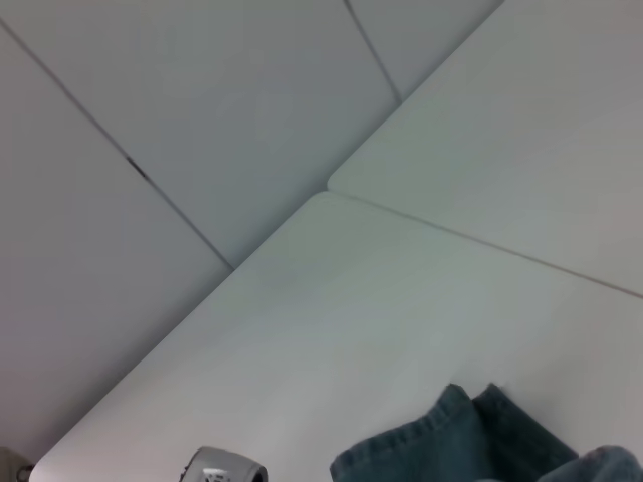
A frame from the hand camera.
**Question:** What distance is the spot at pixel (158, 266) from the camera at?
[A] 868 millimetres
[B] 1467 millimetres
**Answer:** [A] 868 millimetres

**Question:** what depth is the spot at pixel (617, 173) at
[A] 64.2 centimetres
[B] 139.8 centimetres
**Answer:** [A] 64.2 centimetres

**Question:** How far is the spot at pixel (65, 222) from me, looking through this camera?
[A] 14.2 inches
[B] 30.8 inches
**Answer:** [B] 30.8 inches

